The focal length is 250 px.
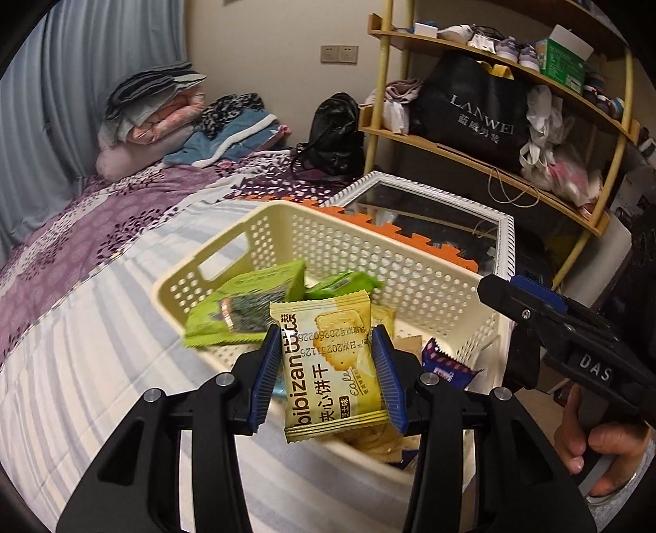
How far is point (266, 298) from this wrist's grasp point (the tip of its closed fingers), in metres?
0.055

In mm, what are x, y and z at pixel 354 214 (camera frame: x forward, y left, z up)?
(506, -60, 112)

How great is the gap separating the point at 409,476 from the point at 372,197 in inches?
21.78

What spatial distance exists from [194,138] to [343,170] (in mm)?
834

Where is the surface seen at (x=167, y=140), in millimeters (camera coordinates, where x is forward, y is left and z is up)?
(973, 801, 655)

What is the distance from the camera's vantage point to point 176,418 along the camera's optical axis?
61 millimetres

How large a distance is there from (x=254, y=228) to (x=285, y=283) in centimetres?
12.3

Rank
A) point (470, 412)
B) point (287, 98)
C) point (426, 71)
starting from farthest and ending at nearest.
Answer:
1. point (287, 98)
2. point (426, 71)
3. point (470, 412)

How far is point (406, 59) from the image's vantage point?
0.611 m

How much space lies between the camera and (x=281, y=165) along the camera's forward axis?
0.935m

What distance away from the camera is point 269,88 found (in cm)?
101.0

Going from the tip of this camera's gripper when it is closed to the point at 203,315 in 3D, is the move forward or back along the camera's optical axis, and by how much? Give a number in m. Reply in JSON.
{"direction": "forward", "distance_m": 0.032}

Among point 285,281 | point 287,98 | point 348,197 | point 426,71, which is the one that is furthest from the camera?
point 287,98

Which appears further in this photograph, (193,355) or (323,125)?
(323,125)

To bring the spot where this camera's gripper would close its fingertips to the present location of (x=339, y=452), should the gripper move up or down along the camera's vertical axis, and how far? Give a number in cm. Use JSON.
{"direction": "down", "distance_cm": 6.5}

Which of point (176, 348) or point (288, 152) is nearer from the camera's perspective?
point (176, 348)

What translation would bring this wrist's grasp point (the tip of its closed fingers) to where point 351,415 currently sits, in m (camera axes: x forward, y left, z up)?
(-0.030, -0.012, -0.032)

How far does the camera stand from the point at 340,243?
0.922 ft

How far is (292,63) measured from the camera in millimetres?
869

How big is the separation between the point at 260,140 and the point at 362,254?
1030mm

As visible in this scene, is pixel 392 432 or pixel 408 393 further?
pixel 392 432

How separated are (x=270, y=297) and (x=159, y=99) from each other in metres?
1.287

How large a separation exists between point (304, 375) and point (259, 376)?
31mm

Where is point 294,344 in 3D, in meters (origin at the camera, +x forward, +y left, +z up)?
(0.117, 0.015, -0.036)

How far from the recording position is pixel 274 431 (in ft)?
0.645

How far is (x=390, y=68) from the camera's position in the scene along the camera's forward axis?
0.677 m

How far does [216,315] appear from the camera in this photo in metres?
0.163
